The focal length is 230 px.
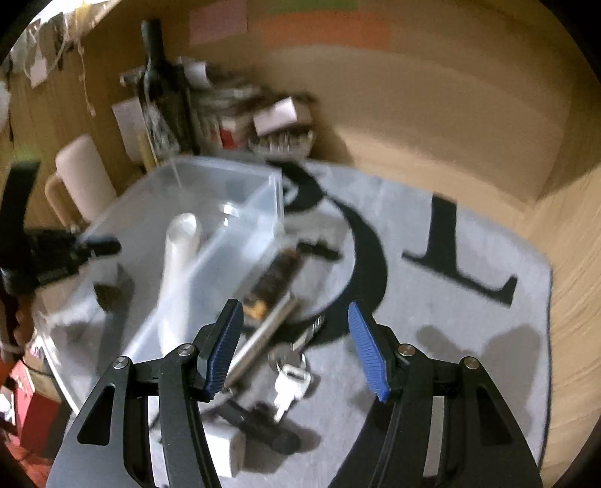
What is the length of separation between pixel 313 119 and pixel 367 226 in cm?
22.3

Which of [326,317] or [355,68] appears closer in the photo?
[326,317]

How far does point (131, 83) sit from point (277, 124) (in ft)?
0.99

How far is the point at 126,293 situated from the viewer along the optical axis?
0.21 m

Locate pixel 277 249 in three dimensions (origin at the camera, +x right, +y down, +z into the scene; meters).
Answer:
(-0.019, 0.000, 0.244)

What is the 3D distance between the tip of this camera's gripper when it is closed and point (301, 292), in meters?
0.08

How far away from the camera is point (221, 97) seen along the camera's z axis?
0.908ft

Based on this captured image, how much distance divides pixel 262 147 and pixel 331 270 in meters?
0.22

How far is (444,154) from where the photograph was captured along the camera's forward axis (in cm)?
29.0

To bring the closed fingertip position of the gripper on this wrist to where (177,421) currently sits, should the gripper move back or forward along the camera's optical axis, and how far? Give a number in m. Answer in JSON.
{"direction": "back", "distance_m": 0.087}

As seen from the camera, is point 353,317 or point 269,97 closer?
point 353,317

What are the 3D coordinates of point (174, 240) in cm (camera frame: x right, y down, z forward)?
(-11.7, -0.9, 20.5)

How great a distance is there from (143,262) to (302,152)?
10.58 inches

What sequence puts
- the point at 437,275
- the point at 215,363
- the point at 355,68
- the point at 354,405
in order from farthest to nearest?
the point at 355,68, the point at 437,275, the point at 354,405, the point at 215,363

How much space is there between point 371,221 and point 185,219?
212mm

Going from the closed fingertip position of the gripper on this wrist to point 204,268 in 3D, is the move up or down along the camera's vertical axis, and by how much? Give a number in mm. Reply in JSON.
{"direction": "up", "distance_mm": 24}

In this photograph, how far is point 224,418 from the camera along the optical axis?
12.2 centimetres

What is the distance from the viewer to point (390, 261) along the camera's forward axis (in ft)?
0.76

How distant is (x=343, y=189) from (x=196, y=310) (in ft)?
0.79

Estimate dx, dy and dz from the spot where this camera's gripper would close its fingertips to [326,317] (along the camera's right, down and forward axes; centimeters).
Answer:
(2.7, 2.2, 6.5)

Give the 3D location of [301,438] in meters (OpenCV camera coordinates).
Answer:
(0.005, 0.137, 0.127)

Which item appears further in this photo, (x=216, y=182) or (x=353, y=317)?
(x=216, y=182)

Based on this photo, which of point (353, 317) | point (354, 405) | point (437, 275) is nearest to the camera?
point (353, 317)

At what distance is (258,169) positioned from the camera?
21.0 cm

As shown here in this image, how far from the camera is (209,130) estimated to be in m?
0.33

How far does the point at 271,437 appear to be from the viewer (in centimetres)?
11.5

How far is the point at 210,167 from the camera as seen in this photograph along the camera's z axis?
229 mm
